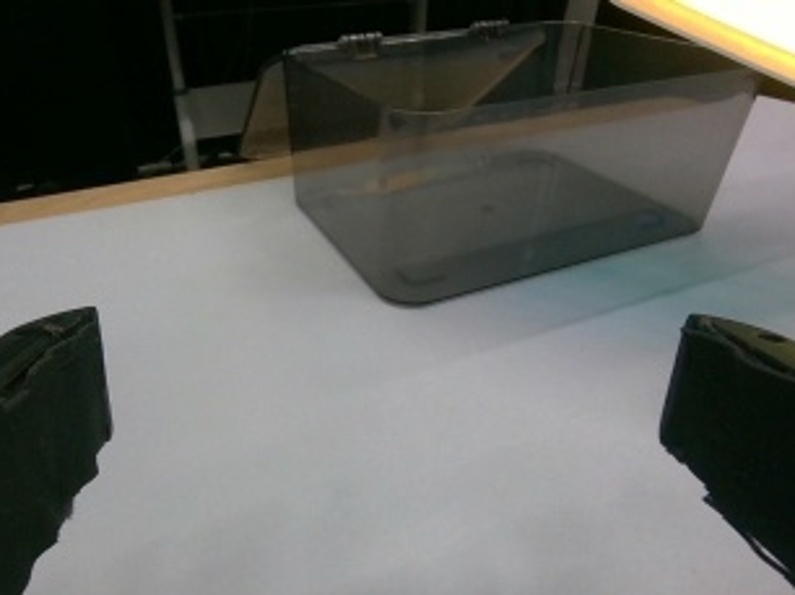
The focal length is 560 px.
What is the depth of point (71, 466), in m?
0.079
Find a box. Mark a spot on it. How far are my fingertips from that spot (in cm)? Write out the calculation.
Where the fingertips would meet: pixel (383, 344), depth: about 11.2 cm
Box: pixel (510, 149), depth: about 25.3 cm
Ahead = object depth - fingertip depth = 25.3 - 11.2 = 14.1 cm
Right of the fingertips: about 7.1 cm
Down from the fingertips: about -8.0 cm
Straight-line distance = sqrt(ahead^2 + right^2 + down^2) = sqrt(14.1^2 + 7.1^2 + (-8.0)^2) = 17.7 cm
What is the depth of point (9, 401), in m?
0.067
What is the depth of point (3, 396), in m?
0.067
